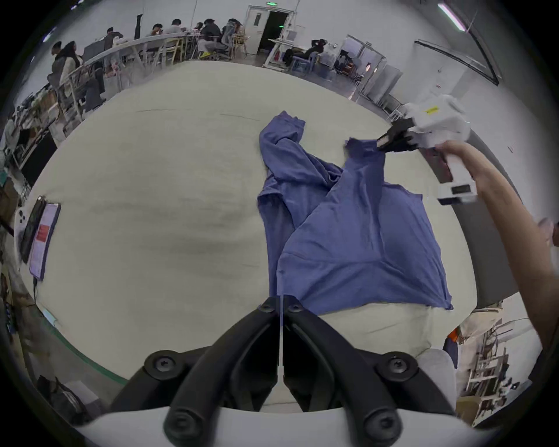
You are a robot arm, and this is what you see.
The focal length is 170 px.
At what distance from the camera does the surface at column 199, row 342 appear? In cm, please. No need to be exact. It's roughly 15 cm from the lens.
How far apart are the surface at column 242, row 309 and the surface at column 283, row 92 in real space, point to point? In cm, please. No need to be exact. Roughly 79 cm in a straight line.
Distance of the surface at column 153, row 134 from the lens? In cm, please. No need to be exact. Close to 27 cm.
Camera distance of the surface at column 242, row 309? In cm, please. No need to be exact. Its depth is about 19 cm.
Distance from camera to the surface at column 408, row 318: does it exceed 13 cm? Yep.
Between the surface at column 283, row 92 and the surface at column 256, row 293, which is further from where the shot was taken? That's the surface at column 283, row 92.
